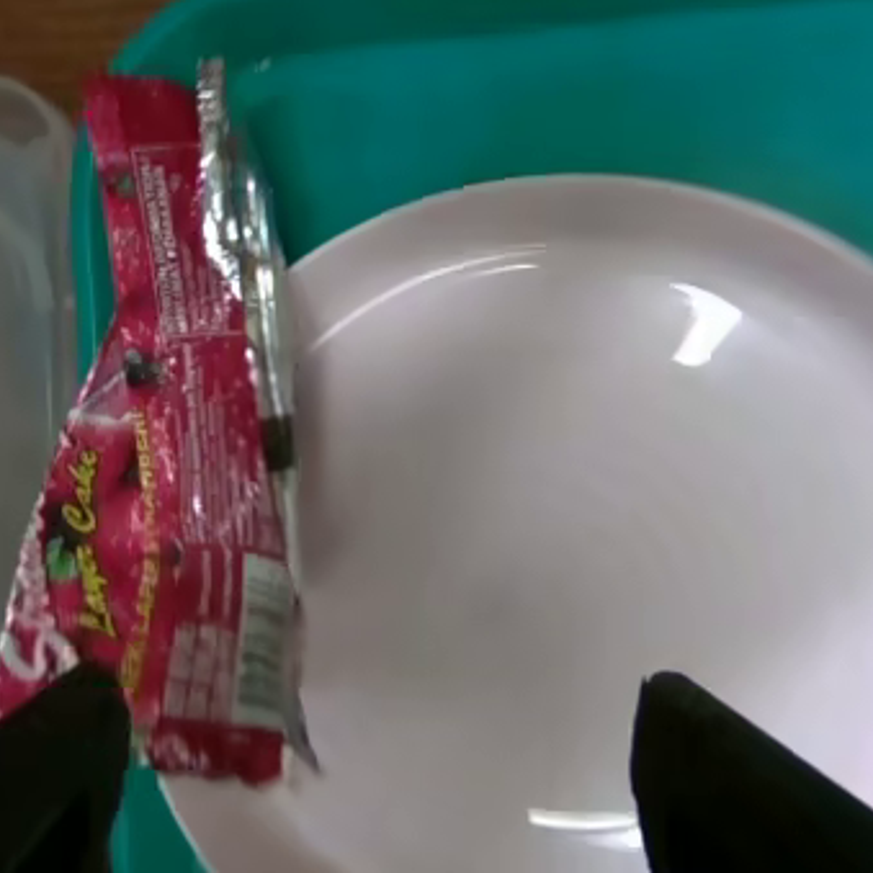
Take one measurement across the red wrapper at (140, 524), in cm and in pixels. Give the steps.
Actual size ~ 13.2 cm
Edges: (112, 79), (156, 765)
Size in the image = sqrt((156 - 112)**2 + (765 - 79)**2) = 687 px
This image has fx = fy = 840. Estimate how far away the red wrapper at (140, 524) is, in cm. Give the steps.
Depth = focal length * actual size / size in the image = 840 * 13.2 / 687 = 16.1 cm
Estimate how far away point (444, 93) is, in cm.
18.3
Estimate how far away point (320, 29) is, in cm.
18.3
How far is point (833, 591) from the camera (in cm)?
17.0
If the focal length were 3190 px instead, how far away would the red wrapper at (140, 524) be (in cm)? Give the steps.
Depth = focal length * actual size / size in the image = 3190 * 13.2 / 687 = 61.3 cm
